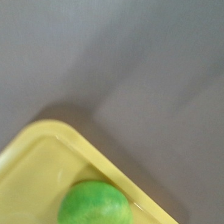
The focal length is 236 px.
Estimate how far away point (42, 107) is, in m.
0.24
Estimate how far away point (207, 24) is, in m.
0.23
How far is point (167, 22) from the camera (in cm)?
22.9
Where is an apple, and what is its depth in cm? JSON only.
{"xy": [95, 220], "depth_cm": 22.6}
